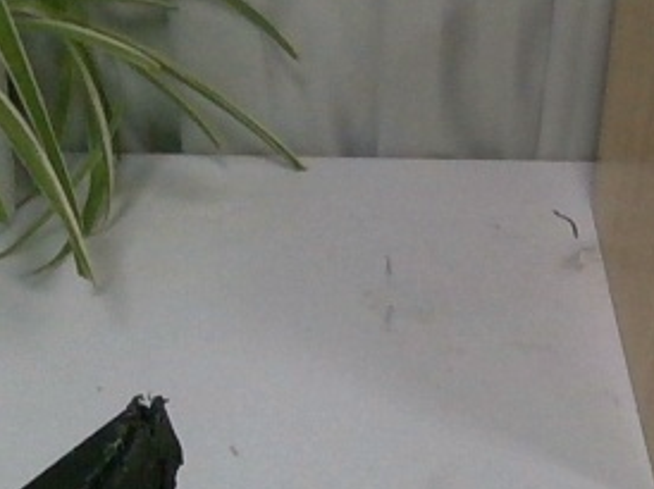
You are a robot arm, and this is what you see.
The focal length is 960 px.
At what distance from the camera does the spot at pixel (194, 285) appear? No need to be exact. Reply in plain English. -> Along the camera's viewing axis, the spot at pixel (194, 285) is 57 centimetres out.
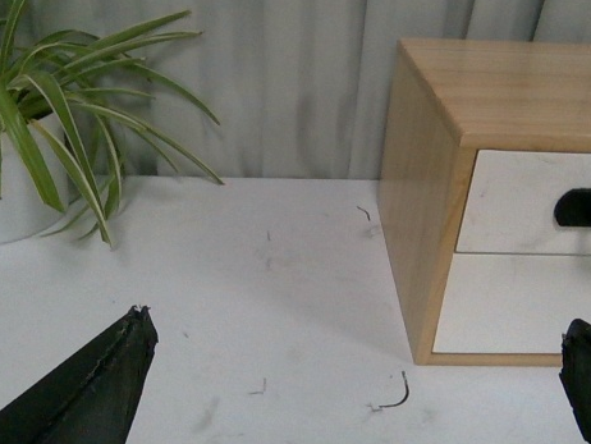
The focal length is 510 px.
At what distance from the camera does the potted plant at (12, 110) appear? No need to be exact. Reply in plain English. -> Along the camera's viewing axis, the potted plant at (12, 110) is 46 centimetres out.
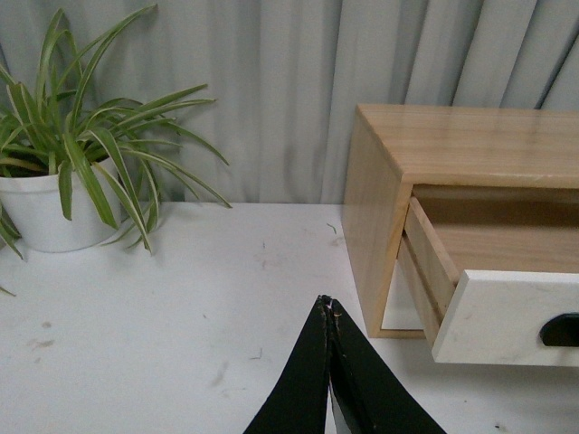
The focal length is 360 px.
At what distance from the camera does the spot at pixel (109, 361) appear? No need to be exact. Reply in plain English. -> Along the camera's viewing axis, the spot at pixel (109, 361) is 38 centimetres out.
